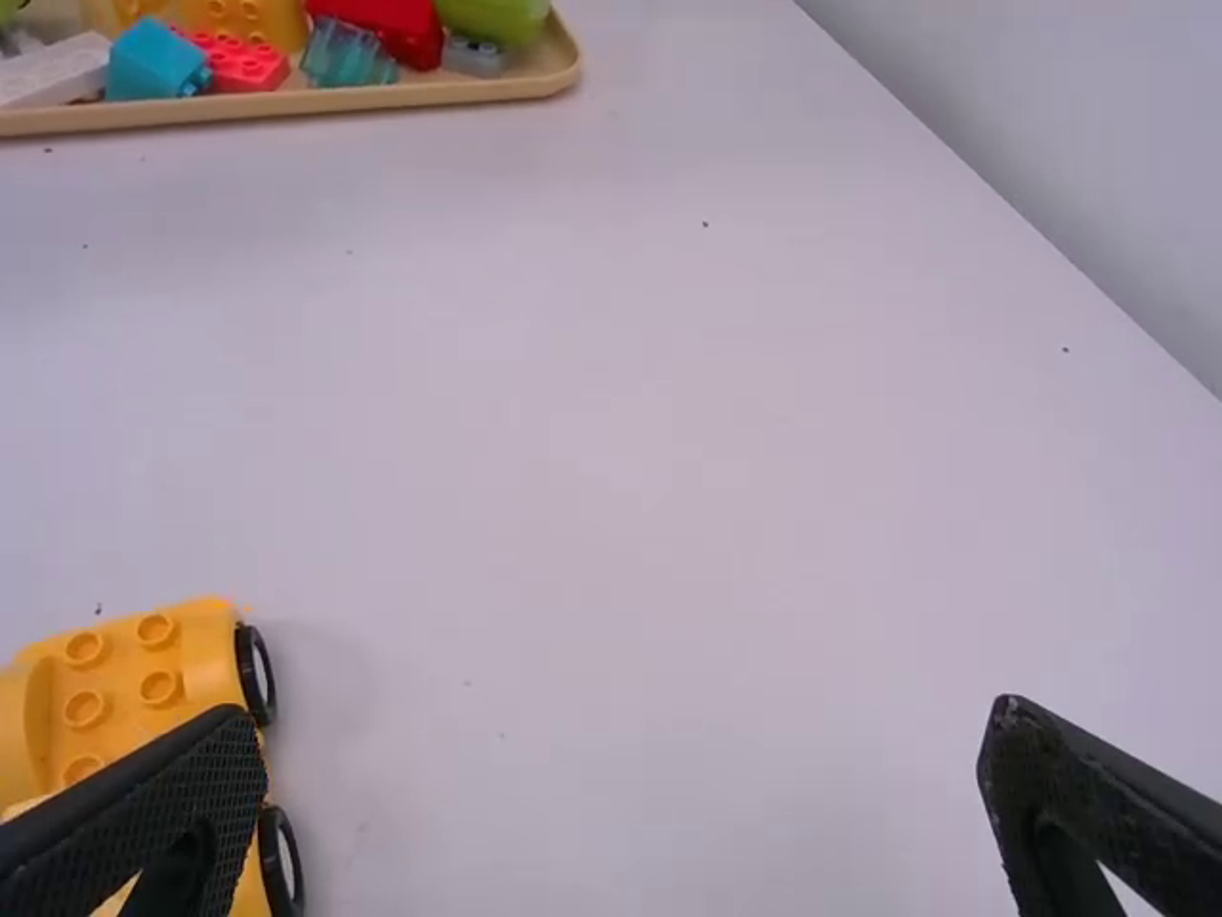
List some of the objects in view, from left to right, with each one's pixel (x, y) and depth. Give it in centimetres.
- white toy block: [58, 73], 33.8 cm
- yellow toy car: [73, 703], 17.6 cm
- blue toy block: [149, 60], 33.4 cm
- red toy block: [237, 65], 36.7 cm
- clear teal toy block: [338, 54], 37.3 cm
- beige tray: [552, 65], 42.3 cm

